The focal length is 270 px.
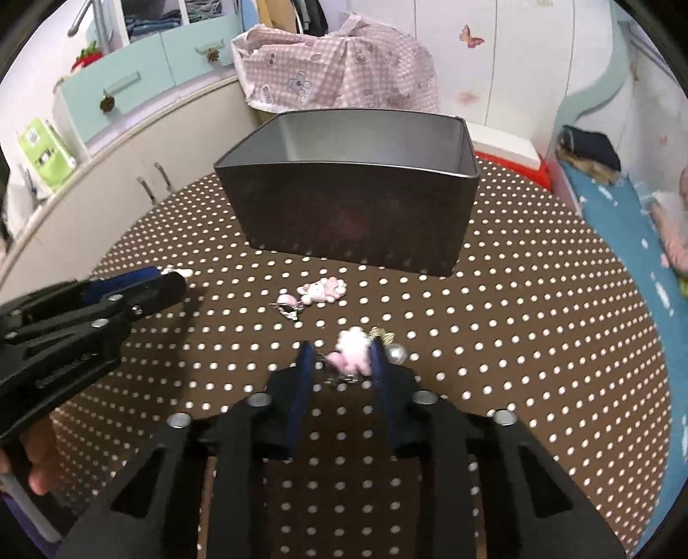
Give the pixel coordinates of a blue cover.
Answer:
[623,241]

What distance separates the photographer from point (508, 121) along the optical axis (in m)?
0.99

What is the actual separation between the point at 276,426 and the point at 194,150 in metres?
0.92

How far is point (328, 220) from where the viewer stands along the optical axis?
14.3cm

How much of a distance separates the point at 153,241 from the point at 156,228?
21 mm

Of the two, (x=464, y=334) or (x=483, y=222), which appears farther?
(x=483, y=222)

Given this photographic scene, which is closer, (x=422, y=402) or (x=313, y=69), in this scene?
(x=422, y=402)

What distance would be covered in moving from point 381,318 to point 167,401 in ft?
0.44

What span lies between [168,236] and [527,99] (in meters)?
1.55

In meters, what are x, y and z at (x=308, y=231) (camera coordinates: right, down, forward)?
(-0.018, -0.032, 0.156)

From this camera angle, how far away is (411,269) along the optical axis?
0.506ft

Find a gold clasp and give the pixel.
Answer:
(385,335)

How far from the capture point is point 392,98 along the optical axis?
2.481ft

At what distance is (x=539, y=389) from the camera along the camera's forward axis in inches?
4.00

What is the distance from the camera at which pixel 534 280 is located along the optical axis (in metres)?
0.14

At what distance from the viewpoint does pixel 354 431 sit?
0.11 meters

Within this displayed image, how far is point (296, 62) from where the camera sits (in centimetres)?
59.3

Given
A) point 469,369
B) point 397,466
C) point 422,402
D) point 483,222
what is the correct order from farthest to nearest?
point 483,222 → point 469,369 → point 397,466 → point 422,402

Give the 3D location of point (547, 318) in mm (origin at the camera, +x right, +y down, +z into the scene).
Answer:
(127, 19, 124)
